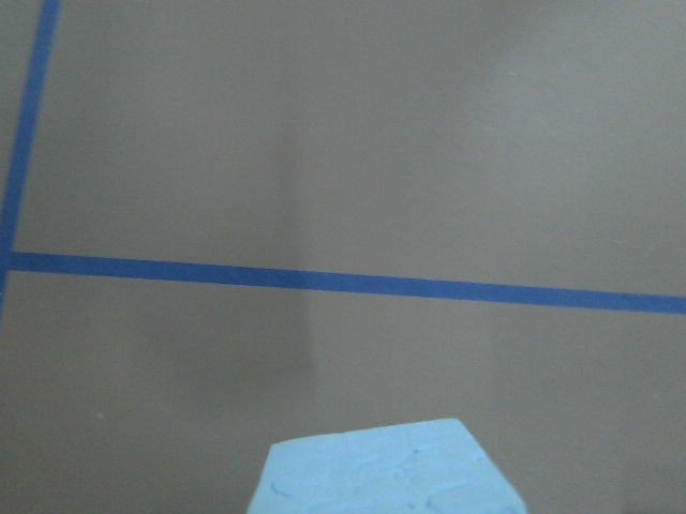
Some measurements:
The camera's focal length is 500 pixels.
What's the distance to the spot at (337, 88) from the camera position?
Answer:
10.7 inches
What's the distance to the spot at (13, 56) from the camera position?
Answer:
10.3 inches
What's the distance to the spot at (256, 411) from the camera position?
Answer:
9.9 inches
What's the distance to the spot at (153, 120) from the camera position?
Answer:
10.3 inches
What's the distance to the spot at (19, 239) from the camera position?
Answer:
9.9 inches
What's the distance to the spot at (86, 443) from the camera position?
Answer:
9.6 inches
